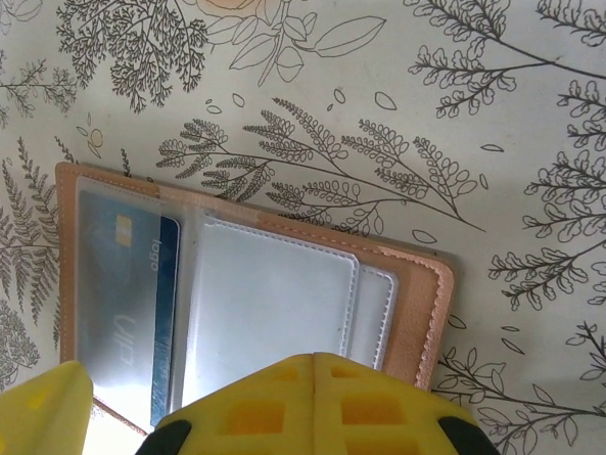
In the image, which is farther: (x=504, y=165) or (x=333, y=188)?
(x=333, y=188)

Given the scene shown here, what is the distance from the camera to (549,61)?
0.086 meters

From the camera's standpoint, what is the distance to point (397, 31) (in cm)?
10.0

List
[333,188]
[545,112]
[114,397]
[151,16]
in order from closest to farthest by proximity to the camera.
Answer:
[545,112] < [333,188] < [151,16] < [114,397]

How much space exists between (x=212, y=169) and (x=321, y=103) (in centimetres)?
4.5

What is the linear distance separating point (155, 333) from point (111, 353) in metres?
0.033

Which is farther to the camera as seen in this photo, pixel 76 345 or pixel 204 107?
pixel 76 345

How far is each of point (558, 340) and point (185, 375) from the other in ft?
0.410

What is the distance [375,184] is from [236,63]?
0.059 metres

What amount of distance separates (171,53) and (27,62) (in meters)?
0.088

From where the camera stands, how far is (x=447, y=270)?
102mm

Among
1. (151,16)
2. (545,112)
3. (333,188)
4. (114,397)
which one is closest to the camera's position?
(545,112)

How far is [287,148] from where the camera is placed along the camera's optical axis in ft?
0.394

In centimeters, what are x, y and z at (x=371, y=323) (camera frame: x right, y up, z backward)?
(2.0, -2.8, -11.5)

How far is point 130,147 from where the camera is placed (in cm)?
15.2

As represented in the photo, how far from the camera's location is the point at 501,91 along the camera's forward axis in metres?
0.091

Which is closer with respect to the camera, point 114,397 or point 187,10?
point 187,10

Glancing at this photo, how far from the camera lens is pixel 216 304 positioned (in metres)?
0.141

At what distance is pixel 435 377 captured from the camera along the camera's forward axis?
10.8 cm

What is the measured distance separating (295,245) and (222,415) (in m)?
0.062

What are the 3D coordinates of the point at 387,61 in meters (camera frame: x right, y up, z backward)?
(0.022, 0.043, -0.102)

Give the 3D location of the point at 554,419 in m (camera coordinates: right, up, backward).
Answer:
(0.061, -0.047, -0.096)

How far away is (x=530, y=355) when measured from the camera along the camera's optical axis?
96 mm
